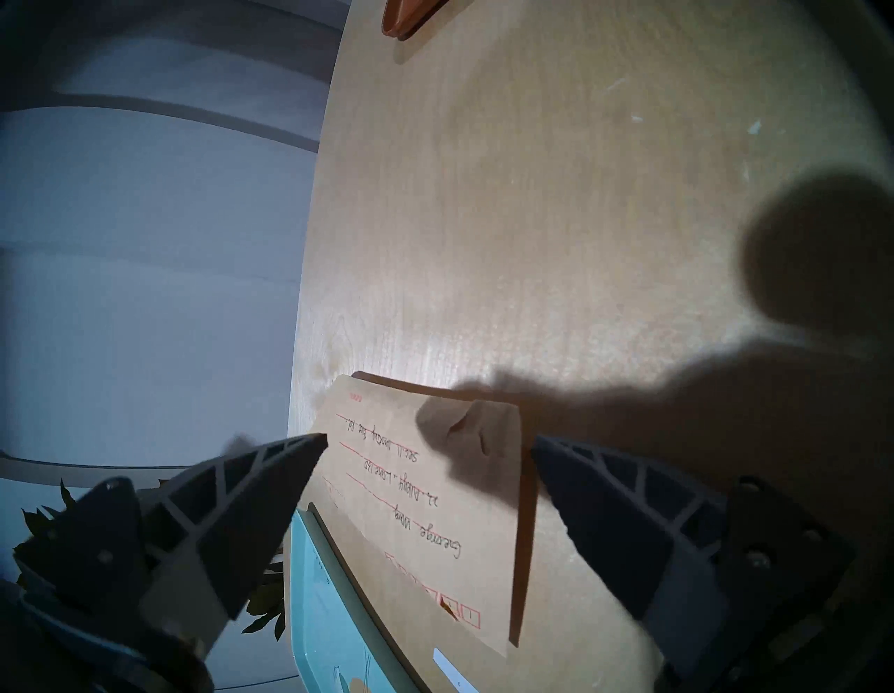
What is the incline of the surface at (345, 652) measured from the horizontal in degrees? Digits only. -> 1
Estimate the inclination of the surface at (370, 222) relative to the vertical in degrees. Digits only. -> 90
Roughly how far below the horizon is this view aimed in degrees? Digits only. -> 38
